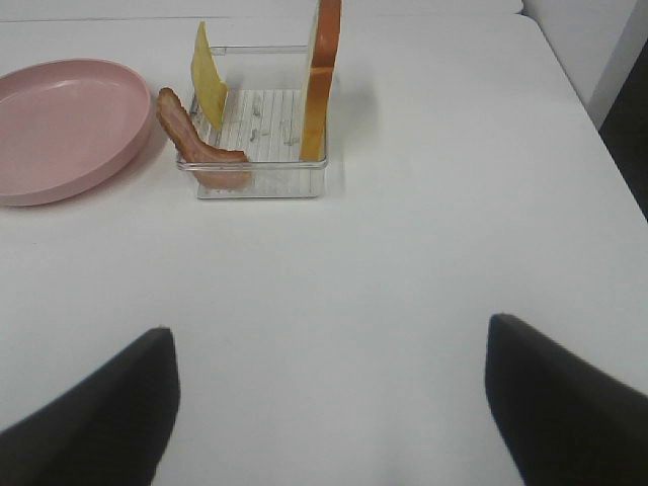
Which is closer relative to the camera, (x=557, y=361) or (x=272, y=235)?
(x=557, y=361)

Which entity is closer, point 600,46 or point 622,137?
point 600,46

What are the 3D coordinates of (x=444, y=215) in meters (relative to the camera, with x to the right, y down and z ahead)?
(0.109, -0.009, 0.459)

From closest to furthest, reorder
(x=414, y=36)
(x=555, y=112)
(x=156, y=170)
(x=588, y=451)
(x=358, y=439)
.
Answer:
(x=588, y=451) < (x=358, y=439) < (x=156, y=170) < (x=555, y=112) < (x=414, y=36)

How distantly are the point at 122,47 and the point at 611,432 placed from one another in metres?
0.693

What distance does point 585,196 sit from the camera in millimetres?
470

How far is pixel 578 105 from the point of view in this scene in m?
0.556

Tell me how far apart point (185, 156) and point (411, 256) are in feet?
0.703

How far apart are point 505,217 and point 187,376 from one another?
29.9cm

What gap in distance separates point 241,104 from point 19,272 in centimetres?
27.7

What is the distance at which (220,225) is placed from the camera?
0.456m

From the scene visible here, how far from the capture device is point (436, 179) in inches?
19.21

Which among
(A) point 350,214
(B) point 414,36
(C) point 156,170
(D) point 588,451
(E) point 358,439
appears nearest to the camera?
(D) point 588,451

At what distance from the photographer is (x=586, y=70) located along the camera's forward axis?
0.557m

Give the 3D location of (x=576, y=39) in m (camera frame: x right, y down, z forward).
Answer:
(0.284, -0.208, 0.576)

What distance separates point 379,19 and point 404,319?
0.450 metres

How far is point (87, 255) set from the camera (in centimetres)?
43.7

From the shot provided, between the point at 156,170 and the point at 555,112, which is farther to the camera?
the point at 555,112

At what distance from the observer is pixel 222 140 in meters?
0.530

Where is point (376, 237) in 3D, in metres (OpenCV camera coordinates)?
(0.046, 0.011, 0.443)

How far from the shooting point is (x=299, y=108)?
540 millimetres

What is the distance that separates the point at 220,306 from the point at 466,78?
39.1cm

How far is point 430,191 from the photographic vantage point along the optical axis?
1.566 ft
